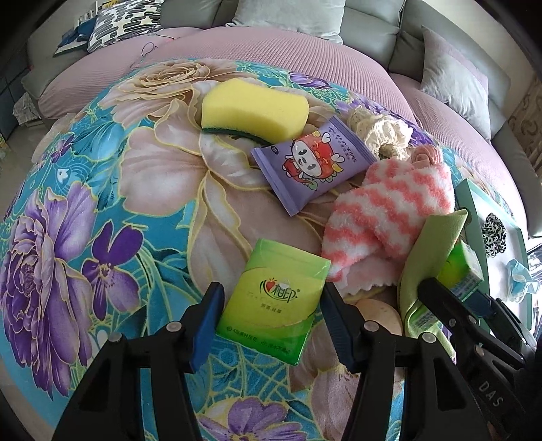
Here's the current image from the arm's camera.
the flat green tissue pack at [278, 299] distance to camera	104 millimetres.
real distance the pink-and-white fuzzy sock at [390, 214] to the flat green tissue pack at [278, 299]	85 millimetres.
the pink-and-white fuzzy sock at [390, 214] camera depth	115 millimetres.
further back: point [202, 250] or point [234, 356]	Point [202, 250].
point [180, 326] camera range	75 millimetres.
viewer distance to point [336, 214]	132 millimetres.
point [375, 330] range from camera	71 millimetres.
